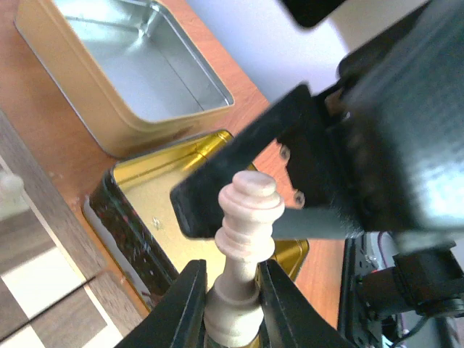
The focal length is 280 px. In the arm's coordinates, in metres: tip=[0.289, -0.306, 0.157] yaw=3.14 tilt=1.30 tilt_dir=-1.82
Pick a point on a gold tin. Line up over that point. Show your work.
Gold tin: pixel (129, 212)
Where the gripper would land: (93, 345)
Error right in the image ≈ -0.012 m (as if seen from straight overhead; perspective puts the point's pixel right of the landing spot)
Error up in the image ≈ 0.073 m
Image right, in the arm's axes = (cos(yaw), sin(yaw)) = (cos(3.14), sin(3.14)) = (-1.000, 0.002)
Image up, in the arm's axes = (-sin(yaw), cos(yaw)) = (-0.002, -1.000)
Move = error right × image right + error up × image up = -0.012 × (-1.000, 0.002) + 0.073 × (-0.002, -1.000) = (0.012, -0.073) m
Target = tip + move = (0.289, -0.306) + (0.012, -0.073) = (0.301, -0.379) m
Length of the move = √(0.012² + (-0.073)²) = 0.074 m
Lined up before the move (within 0.02 m)? 0.074 ≥ 0.02, so no
